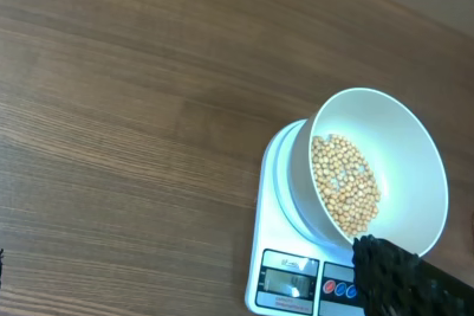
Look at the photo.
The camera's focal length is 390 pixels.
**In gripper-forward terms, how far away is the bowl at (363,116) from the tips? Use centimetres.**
Approximately 30.6 cm

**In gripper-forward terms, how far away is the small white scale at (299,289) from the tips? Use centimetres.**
Approximately 20.1 cm

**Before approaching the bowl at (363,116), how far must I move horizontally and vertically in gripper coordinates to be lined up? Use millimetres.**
Right: 192 mm, down: 108 mm

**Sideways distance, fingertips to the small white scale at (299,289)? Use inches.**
Right: 4.5 in

